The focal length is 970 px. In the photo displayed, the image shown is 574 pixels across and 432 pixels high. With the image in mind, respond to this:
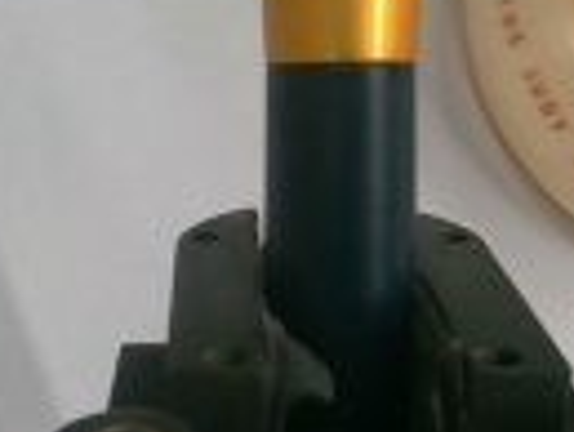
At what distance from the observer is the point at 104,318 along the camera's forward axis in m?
0.156

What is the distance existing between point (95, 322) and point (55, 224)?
0.018m

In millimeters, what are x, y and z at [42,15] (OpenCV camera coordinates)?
(-44, -35, 171)

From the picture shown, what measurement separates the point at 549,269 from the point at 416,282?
0.138 m

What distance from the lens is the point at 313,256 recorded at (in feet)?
0.255

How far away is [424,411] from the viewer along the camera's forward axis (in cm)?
7.6

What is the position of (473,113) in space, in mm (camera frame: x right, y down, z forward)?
(41, -22, 218)

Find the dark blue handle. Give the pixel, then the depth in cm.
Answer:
[340, 273], 7.8 cm

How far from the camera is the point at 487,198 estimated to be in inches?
8.29

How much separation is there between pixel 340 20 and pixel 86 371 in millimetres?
97

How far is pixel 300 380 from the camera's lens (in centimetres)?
7.6

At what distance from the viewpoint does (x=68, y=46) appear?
171 mm

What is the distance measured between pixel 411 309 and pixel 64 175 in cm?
9.5

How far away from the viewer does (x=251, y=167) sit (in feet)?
0.599

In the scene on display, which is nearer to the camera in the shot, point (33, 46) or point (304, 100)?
point (304, 100)

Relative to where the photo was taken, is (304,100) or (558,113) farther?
(558,113)

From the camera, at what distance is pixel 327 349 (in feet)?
0.258
